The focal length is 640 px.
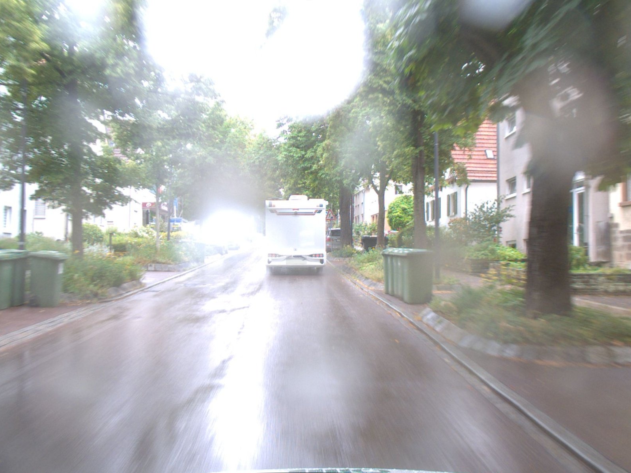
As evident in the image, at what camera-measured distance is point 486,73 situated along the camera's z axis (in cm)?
879

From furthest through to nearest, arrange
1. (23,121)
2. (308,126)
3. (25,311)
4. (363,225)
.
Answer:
1. (363,225)
2. (308,126)
3. (23,121)
4. (25,311)

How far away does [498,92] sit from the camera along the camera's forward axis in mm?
7851

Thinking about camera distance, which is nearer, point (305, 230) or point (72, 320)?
point (72, 320)

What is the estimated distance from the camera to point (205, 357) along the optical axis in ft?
25.6

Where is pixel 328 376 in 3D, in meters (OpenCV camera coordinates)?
(0.14, 1.44, 6.85)

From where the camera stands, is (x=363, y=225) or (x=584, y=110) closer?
(x=584, y=110)

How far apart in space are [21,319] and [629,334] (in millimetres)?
9487

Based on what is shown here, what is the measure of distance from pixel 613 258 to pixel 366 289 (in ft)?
27.5

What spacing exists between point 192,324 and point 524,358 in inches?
215

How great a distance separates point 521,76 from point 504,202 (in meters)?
23.2

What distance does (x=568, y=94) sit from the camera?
25.7ft

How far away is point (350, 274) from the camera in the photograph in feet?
75.6

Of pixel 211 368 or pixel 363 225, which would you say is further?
pixel 363 225

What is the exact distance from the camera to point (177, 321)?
11036 mm

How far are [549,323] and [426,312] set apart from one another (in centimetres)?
296

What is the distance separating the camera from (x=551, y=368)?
23.2ft

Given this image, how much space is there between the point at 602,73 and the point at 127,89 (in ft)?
31.1

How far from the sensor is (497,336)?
26.4 ft

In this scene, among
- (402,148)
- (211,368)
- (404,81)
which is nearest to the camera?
(211,368)

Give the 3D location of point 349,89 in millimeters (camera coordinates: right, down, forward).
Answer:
(938, -3851, 17490)

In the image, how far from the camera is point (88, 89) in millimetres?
16932

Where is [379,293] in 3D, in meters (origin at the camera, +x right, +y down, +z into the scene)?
(1.55, 1.31, 15.32)
